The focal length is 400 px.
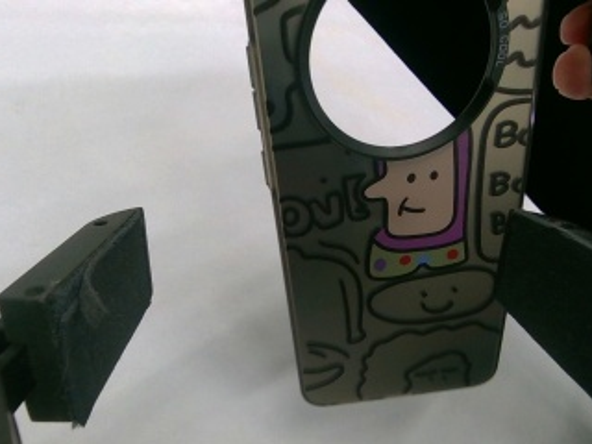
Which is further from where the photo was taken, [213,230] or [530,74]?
[213,230]

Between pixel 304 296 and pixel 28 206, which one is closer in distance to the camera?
pixel 304 296

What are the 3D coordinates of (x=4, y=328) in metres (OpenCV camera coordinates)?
(-0.046, 0.017, 0.062)

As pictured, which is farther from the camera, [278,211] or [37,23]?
[37,23]

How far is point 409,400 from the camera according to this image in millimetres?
227

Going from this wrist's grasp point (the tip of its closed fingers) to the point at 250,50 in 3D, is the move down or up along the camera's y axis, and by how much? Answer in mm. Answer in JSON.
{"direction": "up", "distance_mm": 48}

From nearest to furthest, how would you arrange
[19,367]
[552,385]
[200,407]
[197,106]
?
[19,367] < [200,407] < [197,106] < [552,385]

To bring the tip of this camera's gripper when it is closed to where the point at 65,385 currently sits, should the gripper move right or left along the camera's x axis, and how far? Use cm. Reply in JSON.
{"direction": "left", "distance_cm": 4.4}

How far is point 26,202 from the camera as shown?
18.1cm

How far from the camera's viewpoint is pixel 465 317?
0.15 meters

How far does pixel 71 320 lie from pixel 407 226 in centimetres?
9.9

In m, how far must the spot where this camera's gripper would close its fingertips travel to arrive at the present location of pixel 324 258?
0.02

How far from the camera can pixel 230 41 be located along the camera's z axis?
0.33 m

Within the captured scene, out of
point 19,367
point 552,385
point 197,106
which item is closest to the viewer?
point 19,367

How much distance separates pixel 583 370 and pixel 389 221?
64mm

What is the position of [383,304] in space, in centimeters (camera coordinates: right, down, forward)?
(3.1, 2.9, 14.2)

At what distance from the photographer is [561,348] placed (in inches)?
3.23

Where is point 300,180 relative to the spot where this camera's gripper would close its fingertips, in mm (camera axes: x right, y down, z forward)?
(-4, -15, 9)

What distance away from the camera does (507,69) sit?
0.11m

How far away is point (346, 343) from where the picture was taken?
147mm

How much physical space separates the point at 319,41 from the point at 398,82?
9.9 centimetres

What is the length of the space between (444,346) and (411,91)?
1.149ft

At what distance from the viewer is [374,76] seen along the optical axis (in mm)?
416

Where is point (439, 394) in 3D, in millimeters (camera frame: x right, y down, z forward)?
(84, 102, 239)

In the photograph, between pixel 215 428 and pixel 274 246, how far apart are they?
0.10 m

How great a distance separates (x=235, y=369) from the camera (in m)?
0.19

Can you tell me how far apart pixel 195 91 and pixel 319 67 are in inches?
5.71
